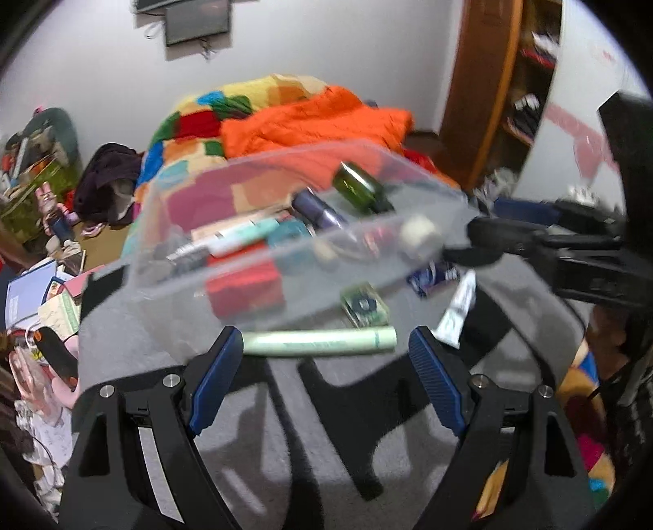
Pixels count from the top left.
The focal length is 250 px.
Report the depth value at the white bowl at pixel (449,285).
This image doesn't seem to have a white bowl in it.

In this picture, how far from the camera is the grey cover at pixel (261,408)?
roughly 135 millimeters

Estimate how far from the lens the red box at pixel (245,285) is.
roughly 137 millimeters

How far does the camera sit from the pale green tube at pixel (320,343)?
roughly 158 millimeters

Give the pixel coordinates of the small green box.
(365,308)

